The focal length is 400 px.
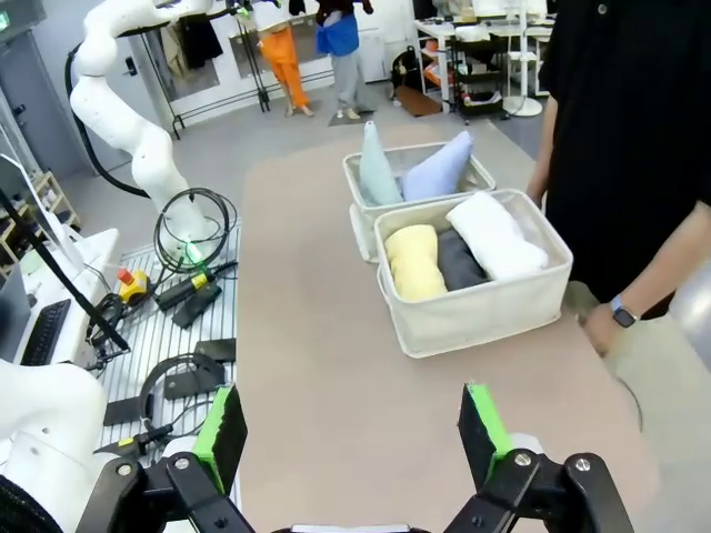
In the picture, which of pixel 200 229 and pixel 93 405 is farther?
pixel 200 229

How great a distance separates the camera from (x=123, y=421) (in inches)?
30.90

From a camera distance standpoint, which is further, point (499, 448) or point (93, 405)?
point (93, 405)

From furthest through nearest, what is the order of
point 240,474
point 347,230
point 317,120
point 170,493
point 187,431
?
point 317,120 > point 347,230 > point 187,431 > point 240,474 > point 170,493

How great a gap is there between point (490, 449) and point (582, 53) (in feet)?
2.21

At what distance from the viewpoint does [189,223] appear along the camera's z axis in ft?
3.56

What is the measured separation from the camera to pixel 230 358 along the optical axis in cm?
87.3

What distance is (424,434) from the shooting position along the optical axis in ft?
1.79

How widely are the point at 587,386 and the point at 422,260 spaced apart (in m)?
0.34

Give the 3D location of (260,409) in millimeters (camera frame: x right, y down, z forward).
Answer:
(-155, 220, 622)

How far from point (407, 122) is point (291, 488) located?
3.16 metres

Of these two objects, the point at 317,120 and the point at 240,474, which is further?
the point at 317,120

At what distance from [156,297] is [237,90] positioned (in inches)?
137.87

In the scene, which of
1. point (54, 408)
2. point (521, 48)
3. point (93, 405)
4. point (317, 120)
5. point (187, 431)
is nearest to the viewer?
point (54, 408)

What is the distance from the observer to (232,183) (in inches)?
116.38

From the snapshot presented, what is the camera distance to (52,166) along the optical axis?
3.61 m

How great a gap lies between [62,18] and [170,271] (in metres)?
3.80

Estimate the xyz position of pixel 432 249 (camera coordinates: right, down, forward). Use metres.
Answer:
(0.133, -0.042, 0.688)

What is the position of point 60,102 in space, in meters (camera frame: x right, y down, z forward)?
(-3.136, -1.820, 3.206)

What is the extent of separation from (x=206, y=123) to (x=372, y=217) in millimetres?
4104

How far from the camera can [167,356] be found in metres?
0.92

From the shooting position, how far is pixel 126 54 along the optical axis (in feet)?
9.95

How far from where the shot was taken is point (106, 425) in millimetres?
782
